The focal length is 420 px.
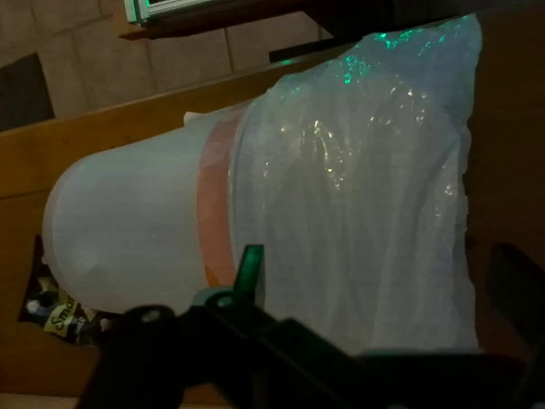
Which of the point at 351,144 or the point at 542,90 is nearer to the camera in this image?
the point at 351,144

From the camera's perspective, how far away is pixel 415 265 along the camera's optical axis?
0.208 meters

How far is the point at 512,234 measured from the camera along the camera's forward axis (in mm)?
363

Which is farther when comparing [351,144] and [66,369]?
[66,369]

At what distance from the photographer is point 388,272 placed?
21.4 cm

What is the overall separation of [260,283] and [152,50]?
153.6 cm

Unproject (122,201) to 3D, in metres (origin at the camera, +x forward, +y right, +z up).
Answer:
(0.303, -0.106, 0.002)

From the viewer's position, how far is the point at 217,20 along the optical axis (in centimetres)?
61.5

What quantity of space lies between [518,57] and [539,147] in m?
0.078

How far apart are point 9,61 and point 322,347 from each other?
207.9cm

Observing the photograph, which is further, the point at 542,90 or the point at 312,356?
the point at 542,90

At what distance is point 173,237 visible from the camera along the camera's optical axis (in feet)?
0.944

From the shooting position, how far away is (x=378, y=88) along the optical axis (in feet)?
0.728

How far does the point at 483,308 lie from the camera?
384 millimetres

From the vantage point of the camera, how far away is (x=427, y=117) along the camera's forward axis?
20.6 centimetres

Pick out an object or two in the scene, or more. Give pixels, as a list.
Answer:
- pink band (216, 193)

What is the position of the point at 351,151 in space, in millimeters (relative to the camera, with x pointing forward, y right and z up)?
(222, 42, 28)

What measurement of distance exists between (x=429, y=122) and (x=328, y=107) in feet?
0.186
